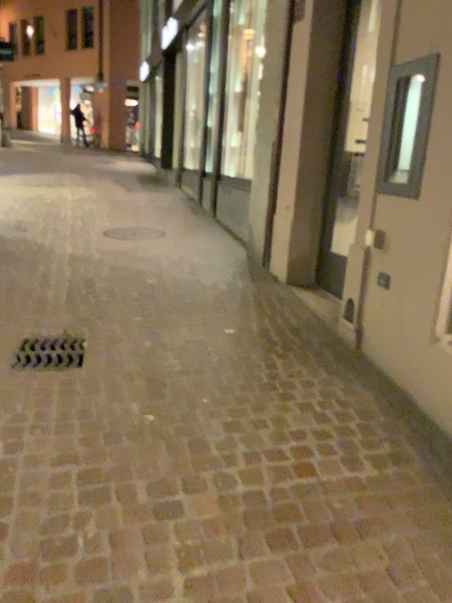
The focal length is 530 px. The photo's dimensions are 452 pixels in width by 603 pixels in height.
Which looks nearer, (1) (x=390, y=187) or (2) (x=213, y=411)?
(2) (x=213, y=411)

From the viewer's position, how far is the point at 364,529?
177 cm

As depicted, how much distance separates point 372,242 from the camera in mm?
3048

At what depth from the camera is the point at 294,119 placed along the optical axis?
13.7 feet

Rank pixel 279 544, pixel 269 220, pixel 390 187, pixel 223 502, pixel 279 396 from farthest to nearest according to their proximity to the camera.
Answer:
pixel 269 220 → pixel 390 187 → pixel 279 396 → pixel 223 502 → pixel 279 544

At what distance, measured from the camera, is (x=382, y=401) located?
2562 millimetres

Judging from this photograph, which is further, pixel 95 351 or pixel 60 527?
pixel 95 351

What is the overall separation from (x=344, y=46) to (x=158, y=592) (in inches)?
156

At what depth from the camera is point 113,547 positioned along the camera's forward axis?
164 cm

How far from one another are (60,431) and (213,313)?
5.23 ft

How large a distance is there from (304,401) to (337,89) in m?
2.74

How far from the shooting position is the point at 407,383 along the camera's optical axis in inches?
104

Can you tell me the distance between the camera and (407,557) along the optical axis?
65.5 inches

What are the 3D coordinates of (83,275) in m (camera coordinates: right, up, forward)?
(-1.16, 0.21, 4.29)

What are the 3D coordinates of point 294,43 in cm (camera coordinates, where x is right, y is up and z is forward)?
(54, 202, 412)

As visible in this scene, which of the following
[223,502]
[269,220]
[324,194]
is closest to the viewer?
[223,502]

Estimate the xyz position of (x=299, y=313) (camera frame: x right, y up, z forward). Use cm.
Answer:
(52, -8, 370)

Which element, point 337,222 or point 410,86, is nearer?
point 410,86

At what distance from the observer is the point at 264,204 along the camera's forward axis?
495 cm

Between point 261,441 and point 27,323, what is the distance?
185 centimetres

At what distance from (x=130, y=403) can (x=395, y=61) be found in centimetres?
220

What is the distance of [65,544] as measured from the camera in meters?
1.64

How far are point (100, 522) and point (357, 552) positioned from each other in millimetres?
833
